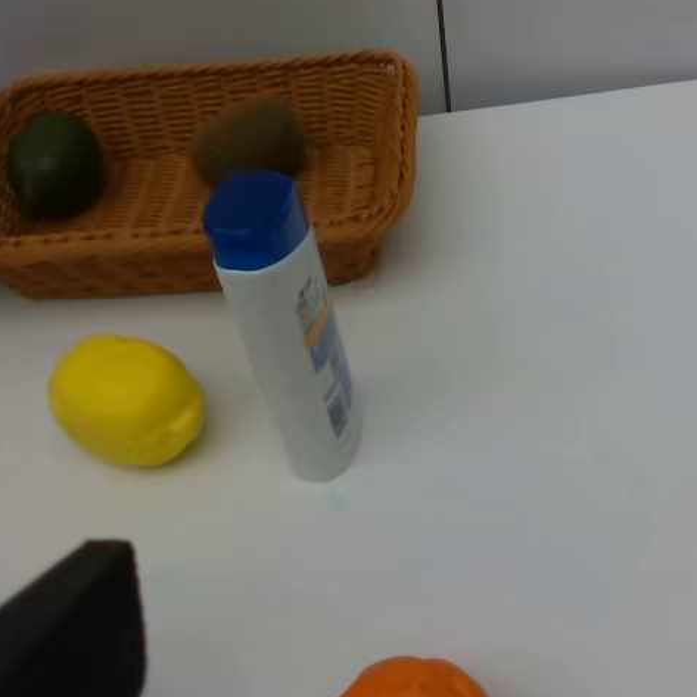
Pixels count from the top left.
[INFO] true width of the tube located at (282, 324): 42 mm
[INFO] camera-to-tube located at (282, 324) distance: 379 mm
